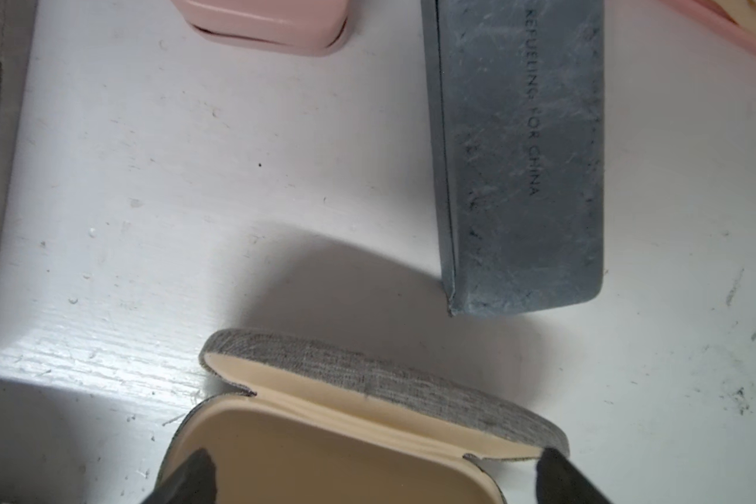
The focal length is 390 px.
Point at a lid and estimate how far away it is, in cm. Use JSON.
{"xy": [434, 397], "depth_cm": 14.8}
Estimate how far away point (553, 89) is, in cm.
15.7
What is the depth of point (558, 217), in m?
0.165
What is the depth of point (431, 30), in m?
0.167
